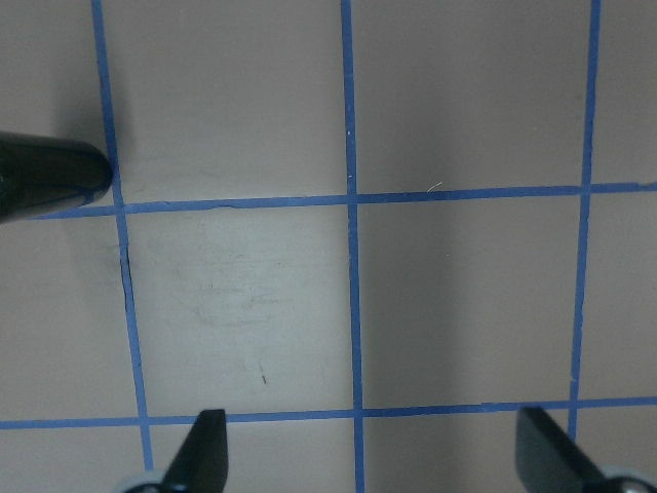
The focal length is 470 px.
(1) Quick one: the surface at (15, 168) or the surface at (334, 462), which is farther out from the camera?
Solution: the surface at (334, 462)
(2) depth of the surface at (131, 49)
In centimetres, please. A rough figure will do.
Solution: 47 centimeters
(3) For this image, determine the depth of the surface at (555, 449). In centimetres, please. A rough figure will do.
Solution: 12 centimeters
(4) depth from camera for the surface at (438, 163)
In centimetres, please. A rough figure will do.
Solution: 48 centimeters
(5) Give the 3D distance separating the surface at (15, 168) and the surface at (592, 245). In centimetres, please. A rough figure will do.
Solution: 53 centimeters
(6) Where along the depth axis is the surface at (592, 245), counting from the camera? In centimetres, please. A rough figure will do.
Solution: 50 centimeters
(7) Measure how far the surface at (131, 49) and the surface at (130, 388) are from each other. In centimetres, please. A rough figure will do.
Solution: 36 centimeters
